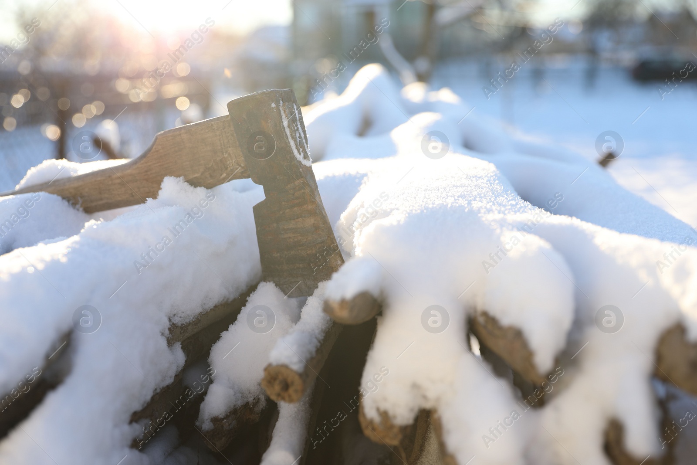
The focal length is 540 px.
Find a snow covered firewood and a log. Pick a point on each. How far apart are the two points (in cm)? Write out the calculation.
Snow covered firewood: at (245, 363), depth ≈ 46.2 cm
Log: at (193, 353), depth ≈ 47.0 cm
Gap across the image ≈ 4.7 cm
Depth gap = 47.0 - 46.2 = 0.8 cm
Total distance = sqrt(gap across the image^2 + depth gap^2) = sqrt(4.7^2 + 0.8^2) = 4.8 cm
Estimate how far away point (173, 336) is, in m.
0.437
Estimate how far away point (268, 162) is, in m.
0.448
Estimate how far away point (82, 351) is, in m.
0.379
